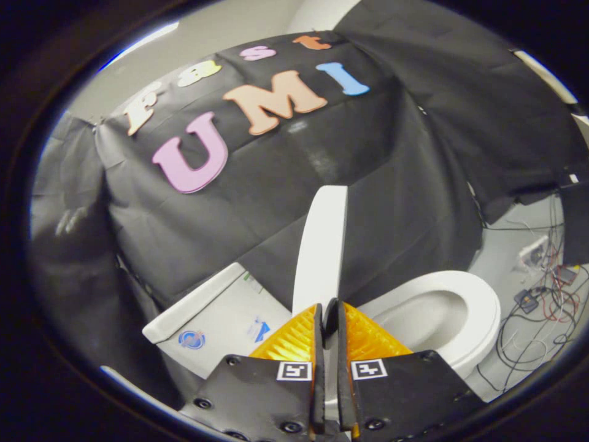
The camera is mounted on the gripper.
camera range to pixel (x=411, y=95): 775mm
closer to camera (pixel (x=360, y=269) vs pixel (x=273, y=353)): pixel (x=273, y=353)
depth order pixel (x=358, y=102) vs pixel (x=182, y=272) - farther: pixel (x=358, y=102)
